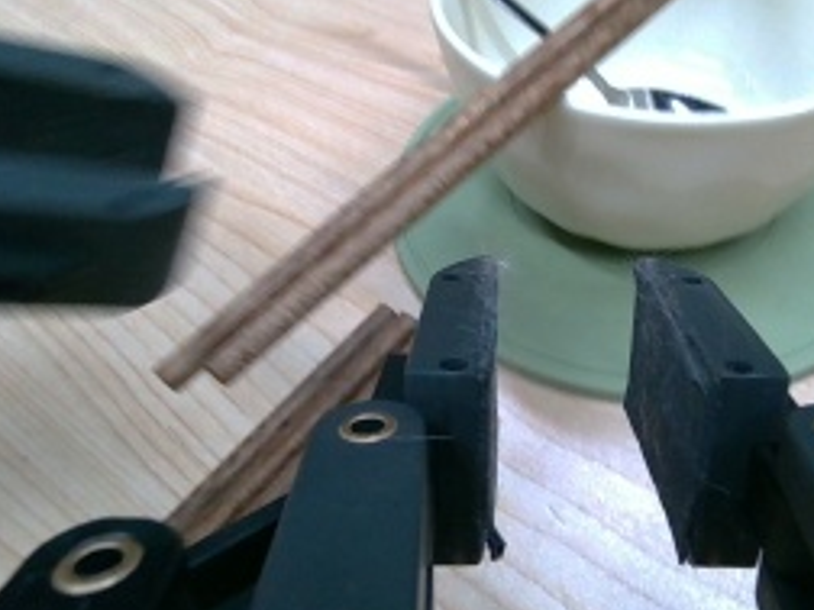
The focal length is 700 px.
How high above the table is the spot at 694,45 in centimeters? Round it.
approximately 3 centimeters
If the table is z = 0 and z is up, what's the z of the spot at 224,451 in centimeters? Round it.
approximately 0 centimeters
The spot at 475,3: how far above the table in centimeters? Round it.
approximately 6 centimeters
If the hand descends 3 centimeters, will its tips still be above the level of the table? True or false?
true
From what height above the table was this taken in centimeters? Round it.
approximately 16 centimeters
